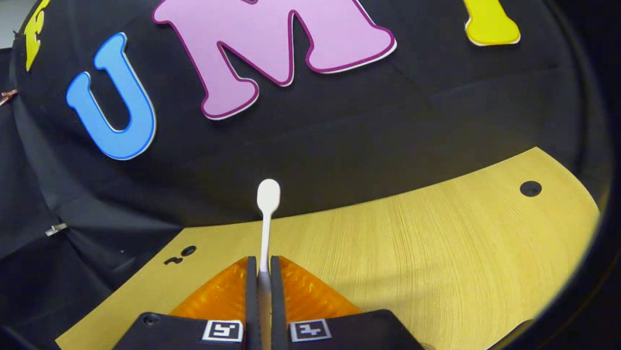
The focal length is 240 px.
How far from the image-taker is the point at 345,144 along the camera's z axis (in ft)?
1.407

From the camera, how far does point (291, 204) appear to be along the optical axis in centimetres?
54.4

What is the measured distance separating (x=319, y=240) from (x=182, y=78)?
1.482 ft

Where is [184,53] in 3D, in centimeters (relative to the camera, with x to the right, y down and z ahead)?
(-21.8, -25.2, 32.1)

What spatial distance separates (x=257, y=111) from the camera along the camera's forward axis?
0.397m

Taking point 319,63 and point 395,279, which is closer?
point 395,279

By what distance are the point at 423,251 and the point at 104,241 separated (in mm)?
1086

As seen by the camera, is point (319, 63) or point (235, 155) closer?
point (319, 63)

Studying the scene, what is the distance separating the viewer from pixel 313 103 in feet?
1.258

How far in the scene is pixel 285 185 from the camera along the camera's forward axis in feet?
1.662

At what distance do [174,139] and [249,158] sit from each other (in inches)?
7.02

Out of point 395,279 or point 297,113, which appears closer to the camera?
point 395,279

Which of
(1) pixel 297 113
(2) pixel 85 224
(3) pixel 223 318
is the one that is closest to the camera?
(3) pixel 223 318

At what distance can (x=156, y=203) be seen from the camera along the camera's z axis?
0.577 meters

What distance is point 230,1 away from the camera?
10.45 inches

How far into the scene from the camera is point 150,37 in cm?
29.3

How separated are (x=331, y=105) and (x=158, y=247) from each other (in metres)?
0.796

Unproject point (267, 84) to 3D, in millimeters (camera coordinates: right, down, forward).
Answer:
(-68, -174, 364)

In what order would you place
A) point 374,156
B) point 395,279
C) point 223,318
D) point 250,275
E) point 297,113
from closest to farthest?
point 223,318 < point 250,275 < point 395,279 < point 297,113 < point 374,156

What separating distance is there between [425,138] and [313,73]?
0.816ft

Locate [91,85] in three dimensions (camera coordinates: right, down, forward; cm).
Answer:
(-52.5, -24.8, 33.7)

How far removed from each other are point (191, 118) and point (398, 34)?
0.427 m

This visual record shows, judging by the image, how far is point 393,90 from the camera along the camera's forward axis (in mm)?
358
